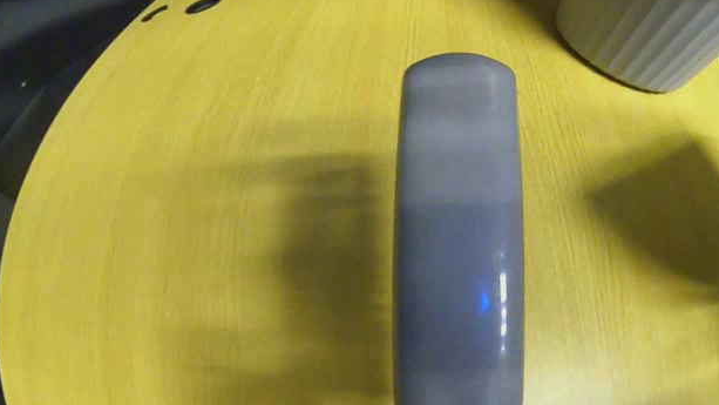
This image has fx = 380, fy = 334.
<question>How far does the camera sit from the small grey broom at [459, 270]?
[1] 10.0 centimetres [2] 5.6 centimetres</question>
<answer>[1] 10.0 centimetres</answer>
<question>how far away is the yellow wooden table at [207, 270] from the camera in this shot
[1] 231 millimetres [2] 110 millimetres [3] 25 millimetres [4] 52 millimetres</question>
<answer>[1] 231 millimetres</answer>
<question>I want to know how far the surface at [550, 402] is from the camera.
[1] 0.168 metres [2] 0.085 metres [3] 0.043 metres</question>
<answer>[1] 0.168 metres</answer>
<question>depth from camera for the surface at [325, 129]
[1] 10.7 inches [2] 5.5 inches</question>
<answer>[1] 10.7 inches</answer>
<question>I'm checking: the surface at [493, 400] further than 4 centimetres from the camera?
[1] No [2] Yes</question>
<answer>[2] Yes</answer>
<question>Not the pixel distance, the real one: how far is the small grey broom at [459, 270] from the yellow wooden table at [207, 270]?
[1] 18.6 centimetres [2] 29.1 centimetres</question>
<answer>[1] 18.6 centimetres</answer>
